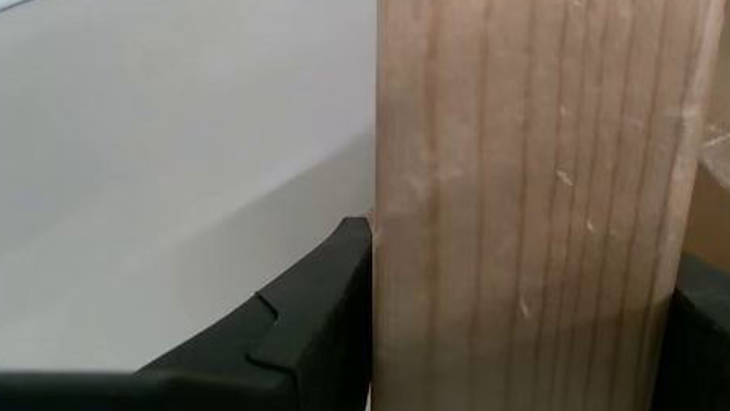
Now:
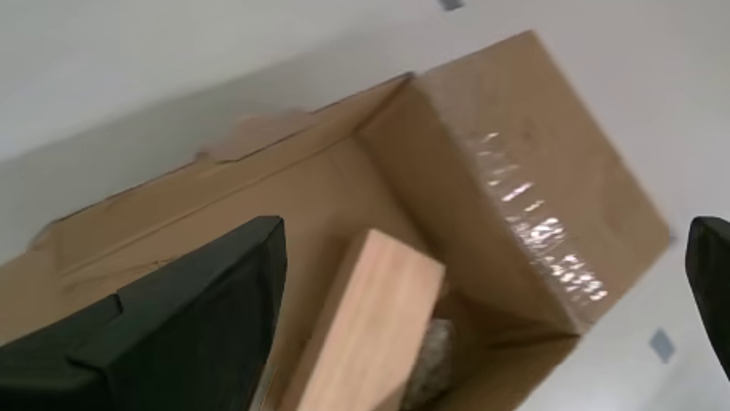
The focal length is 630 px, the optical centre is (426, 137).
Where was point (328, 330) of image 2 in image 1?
hidden
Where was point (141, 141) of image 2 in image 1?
[378, 161]
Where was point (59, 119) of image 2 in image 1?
[313, 151]
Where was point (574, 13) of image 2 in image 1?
out of view
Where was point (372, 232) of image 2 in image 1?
hidden
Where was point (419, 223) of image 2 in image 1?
hidden
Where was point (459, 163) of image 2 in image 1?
hidden
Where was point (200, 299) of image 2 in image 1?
on the gripper
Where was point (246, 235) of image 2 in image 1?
on the gripper
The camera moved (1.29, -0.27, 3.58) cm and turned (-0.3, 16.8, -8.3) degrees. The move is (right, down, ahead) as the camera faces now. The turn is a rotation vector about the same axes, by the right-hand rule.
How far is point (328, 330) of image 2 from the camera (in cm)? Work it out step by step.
In image 1: hidden, so can't triangulate
Depth ≈ 37.7 cm
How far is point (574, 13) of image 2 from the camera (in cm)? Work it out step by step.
In image 1: out of view, so can't triangulate
Depth ≈ 67.5 cm
